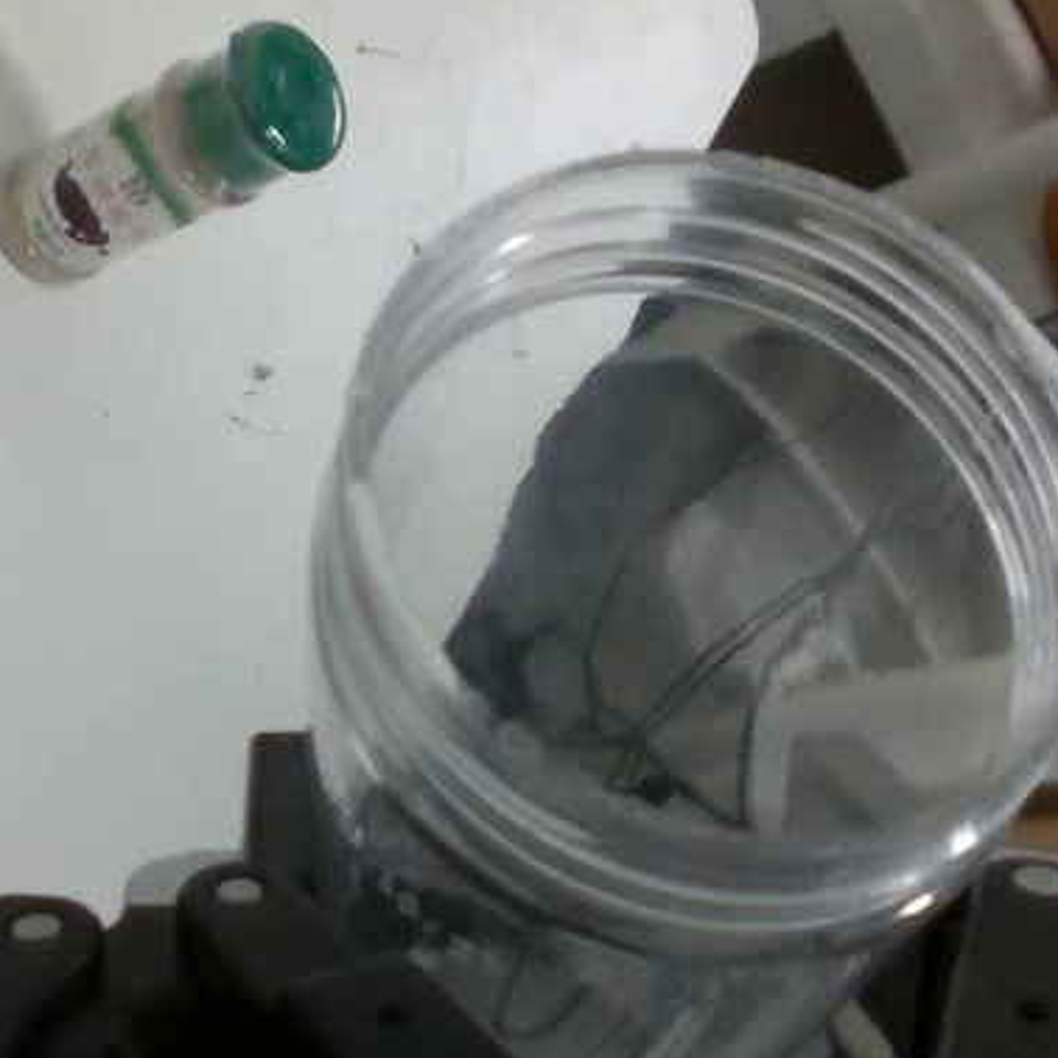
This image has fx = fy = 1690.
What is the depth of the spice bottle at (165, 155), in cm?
40.7
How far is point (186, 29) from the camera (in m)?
0.532
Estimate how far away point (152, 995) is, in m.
0.139
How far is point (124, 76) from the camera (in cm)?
51.0
